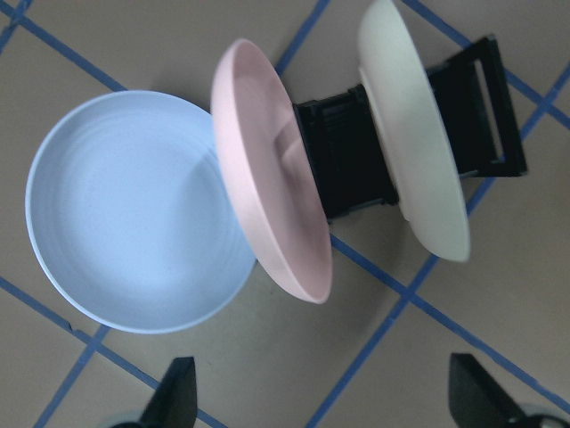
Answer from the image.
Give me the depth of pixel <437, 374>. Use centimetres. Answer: I'd say 45.0 centimetres.
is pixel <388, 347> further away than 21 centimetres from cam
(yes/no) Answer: yes
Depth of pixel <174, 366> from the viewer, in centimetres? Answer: Roughly 13.9 centimetres from the viewpoint.
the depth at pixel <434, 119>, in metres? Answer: The camera is 0.219 metres from pixel <434, 119>.
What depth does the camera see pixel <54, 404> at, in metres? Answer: Approximately 0.447 metres.
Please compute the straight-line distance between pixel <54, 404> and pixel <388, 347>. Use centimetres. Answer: Looks like 36.8 centimetres.
